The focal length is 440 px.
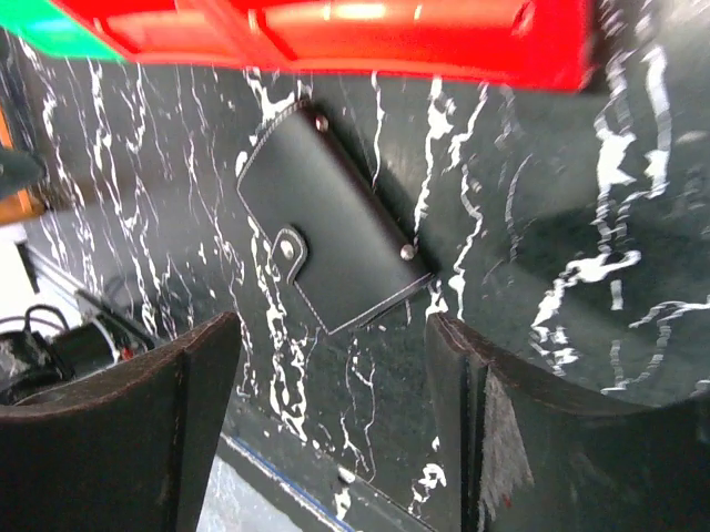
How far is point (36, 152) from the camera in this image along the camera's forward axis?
1.646 ft

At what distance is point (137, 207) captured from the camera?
0.380 meters

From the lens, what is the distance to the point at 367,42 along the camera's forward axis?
0.138 metres

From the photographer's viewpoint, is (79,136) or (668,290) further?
(79,136)

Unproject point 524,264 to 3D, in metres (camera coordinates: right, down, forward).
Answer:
(0.067, -0.002, 0.173)

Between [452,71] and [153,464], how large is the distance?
0.128 metres

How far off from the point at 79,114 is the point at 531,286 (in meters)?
0.411

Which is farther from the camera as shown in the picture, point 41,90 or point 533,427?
point 41,90

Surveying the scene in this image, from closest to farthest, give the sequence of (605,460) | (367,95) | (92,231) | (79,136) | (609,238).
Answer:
(605,460) → (609,238) → (367,95) → (79,136) → (92,231)

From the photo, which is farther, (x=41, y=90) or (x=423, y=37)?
(x=41, y=90)

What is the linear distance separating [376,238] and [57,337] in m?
0.470

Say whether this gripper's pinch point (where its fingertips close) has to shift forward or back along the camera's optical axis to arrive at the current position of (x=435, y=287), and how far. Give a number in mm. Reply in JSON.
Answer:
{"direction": "forward", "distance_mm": 56}

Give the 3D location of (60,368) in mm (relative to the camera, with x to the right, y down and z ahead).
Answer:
(-323, 108, 473)

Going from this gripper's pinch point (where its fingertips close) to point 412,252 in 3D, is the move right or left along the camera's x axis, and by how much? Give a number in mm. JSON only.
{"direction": "right", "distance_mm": 33}

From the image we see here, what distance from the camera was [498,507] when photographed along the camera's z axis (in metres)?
0.079

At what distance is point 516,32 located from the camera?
0.358ft

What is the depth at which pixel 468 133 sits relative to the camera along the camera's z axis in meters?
0.169

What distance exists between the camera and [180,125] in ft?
0.958

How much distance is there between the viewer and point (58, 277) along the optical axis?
634 millimetres

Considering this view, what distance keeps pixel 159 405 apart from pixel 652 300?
0.155 metres

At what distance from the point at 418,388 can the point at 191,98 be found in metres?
0.224

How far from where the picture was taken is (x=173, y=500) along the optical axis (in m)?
0.087

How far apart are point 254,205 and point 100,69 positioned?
21.1 cm

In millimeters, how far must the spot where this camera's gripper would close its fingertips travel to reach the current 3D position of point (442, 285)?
72

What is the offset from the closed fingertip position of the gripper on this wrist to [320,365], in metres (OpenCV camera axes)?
(-0.015, 0.046, 0.137)

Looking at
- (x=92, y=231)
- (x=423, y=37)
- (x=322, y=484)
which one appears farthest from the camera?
(x=92, y=231)

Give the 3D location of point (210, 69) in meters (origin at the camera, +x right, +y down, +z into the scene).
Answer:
(-0.085, -0.117, 0.253)
